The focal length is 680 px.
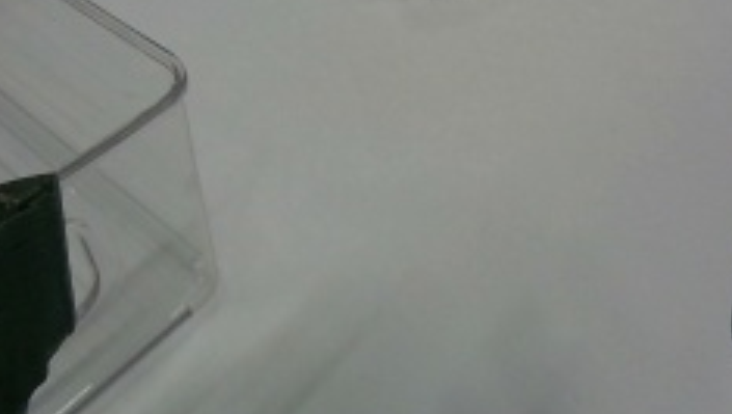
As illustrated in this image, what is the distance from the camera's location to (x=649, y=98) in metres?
0.255

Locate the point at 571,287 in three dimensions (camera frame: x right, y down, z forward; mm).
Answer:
(60, 23, 200)

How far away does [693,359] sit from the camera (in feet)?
0.620

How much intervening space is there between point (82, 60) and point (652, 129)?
0.191 meters

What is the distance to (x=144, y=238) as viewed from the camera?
0.151m

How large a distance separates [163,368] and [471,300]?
3.41 inches

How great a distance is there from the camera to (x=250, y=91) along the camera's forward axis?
0.243m

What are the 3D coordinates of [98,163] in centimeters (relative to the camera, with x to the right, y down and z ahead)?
(-5.0, -0.8, 12.2)

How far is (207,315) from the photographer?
0.186 metres

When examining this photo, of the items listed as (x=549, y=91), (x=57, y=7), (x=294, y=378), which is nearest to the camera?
(x=57, y=7)

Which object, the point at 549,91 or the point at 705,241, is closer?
the point at 705,241

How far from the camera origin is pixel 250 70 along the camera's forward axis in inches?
9.86

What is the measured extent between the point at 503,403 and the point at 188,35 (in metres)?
0.180

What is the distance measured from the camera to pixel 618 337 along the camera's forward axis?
0.191m

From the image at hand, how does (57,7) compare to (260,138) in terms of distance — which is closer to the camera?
(57,7)

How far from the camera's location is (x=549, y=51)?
0.269 meters

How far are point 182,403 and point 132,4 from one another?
0.177 m

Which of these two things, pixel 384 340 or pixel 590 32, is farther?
pixel 590 32

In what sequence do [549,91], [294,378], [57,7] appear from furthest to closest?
[549,91] → [294,378] → [57,7]

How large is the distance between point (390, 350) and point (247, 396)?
0.040 meters

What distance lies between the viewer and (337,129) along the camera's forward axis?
0.234 m

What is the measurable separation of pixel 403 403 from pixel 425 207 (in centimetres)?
6.5

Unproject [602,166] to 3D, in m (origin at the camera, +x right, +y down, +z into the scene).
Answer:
(0.080, -0.014, 0.232)
